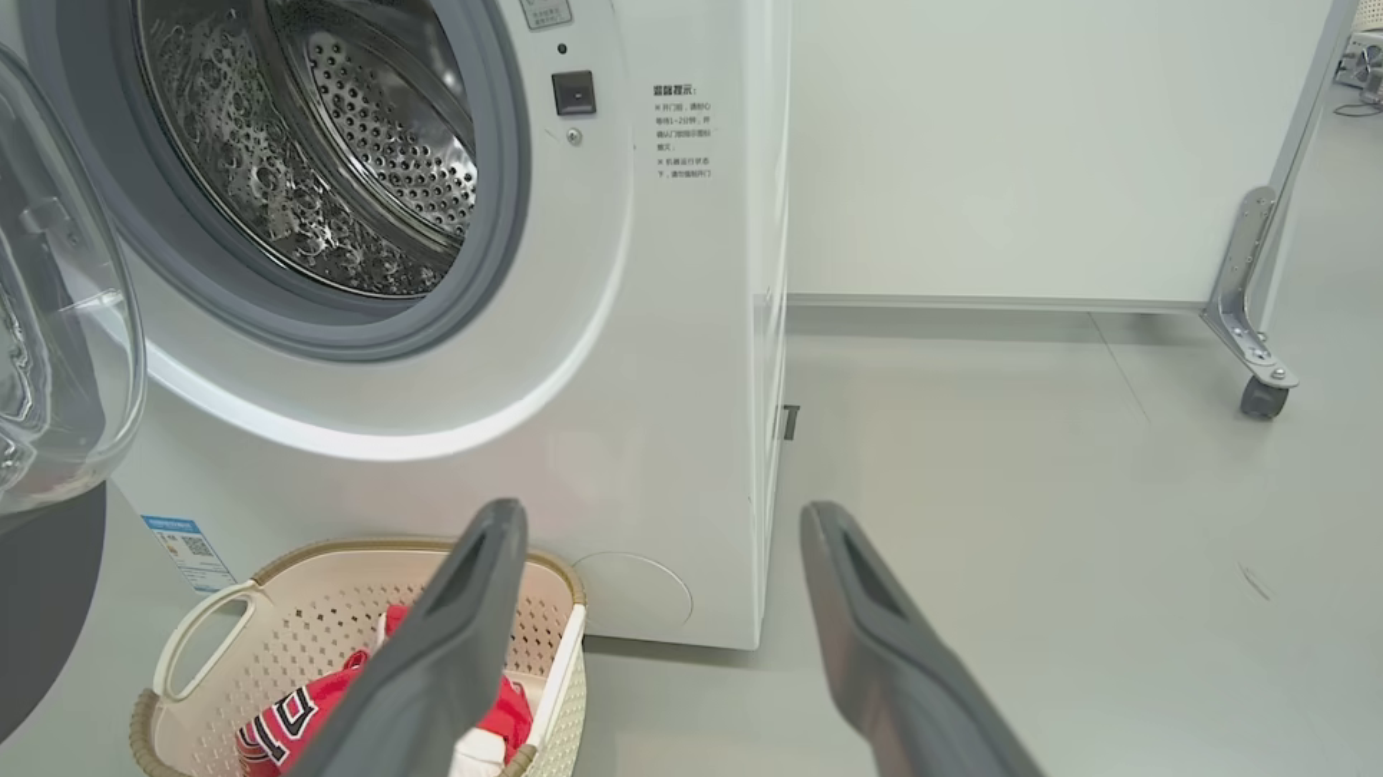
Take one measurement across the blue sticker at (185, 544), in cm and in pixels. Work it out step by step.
Real span ~ 8.2 cm
Opposite edges: (165, 516), (218, 589)
Span in the image = sqrt((218 - 165)**2 + (589 - 516)**2) = 90 px
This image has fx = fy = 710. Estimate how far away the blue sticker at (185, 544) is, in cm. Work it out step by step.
Distance from the camera = focal length * real span / span in the image = 710 * 8.2 / 90 = 64.7 cm
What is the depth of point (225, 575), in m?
0.625
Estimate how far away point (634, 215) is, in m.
0.353
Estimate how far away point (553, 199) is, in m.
0.372
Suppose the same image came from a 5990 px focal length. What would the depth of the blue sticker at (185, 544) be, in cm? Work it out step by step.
Distance from the camera = focal length * real span / span in the image = 5990 * 8.2 / 90 = 545.8 cm
